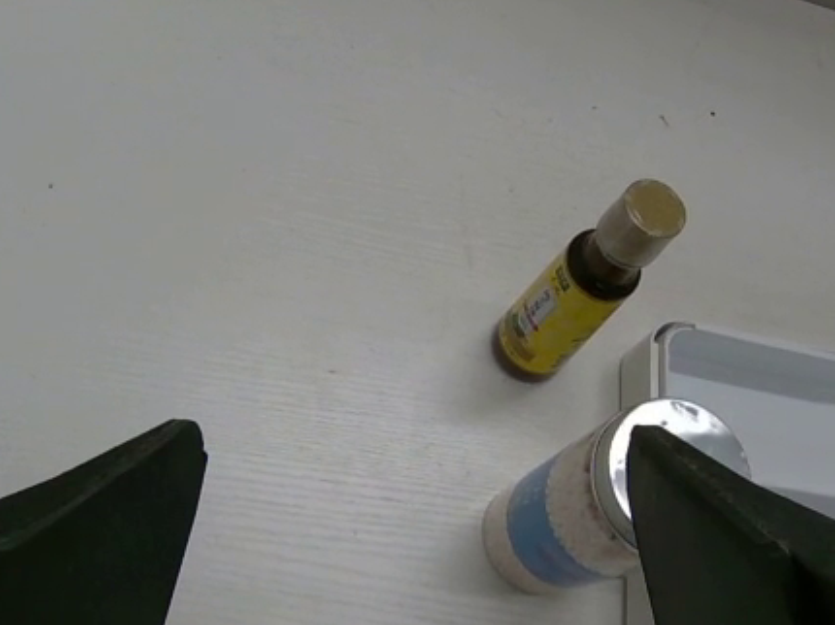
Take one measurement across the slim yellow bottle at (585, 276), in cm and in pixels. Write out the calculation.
Physical size ≈ 3.4 cm
Edges: (561, 254), (617, 306)
Apparent size = sqrt((617 - 561)^2 + (306 - 254)^2) = 76 px
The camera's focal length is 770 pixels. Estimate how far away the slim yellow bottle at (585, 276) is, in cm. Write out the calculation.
Depth = focal length * physical size / apparent size = 770 * 3.4 / 76 = 34.4 cm
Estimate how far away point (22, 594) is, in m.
0.088
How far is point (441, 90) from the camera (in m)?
0.498
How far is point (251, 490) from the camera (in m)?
0.374
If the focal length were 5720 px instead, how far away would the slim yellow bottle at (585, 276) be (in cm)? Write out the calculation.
Depth = focal length * physical size / apparent size = 5720 * 3.4 / 76 = 255.9 cm
